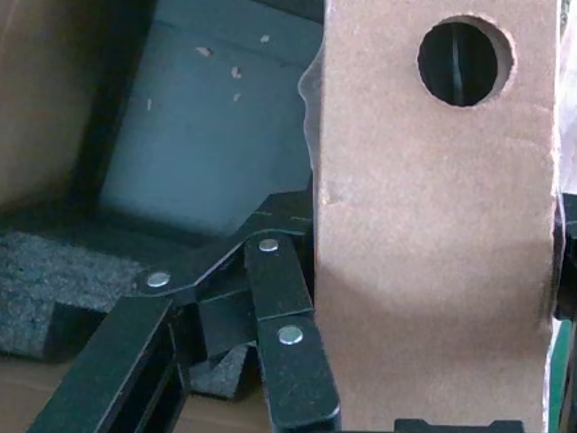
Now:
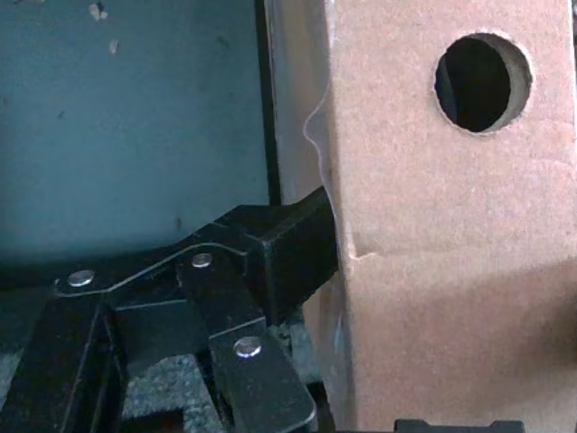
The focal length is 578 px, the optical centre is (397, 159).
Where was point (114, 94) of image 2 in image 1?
[225, 125]
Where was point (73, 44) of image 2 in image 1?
[214, 87]
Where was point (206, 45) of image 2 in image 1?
[292, 115]
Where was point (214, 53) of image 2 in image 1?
[295, 122]
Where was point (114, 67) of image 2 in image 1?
[232, 110]
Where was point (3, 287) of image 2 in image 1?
[105, 220]
